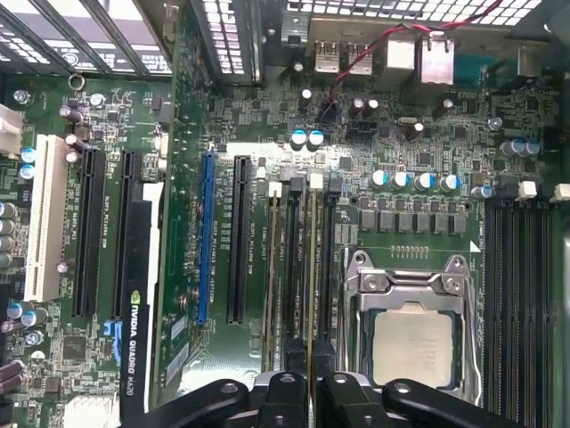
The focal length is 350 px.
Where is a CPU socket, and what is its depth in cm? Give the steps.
Position in the image: (411, 343)
Edge pixels: (347, 323), (476, 329)
Size in pixels = √((476 - 347)² + (329 - 323)²) = 129 px
Real size ≈ 7.2 cm
Distance from the camera = focal length × real size / size in pixels = 350 × 7.2 / 129 = 19.5 cm
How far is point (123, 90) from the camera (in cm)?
19.9
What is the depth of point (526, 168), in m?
0.204
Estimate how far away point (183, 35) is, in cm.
13.4
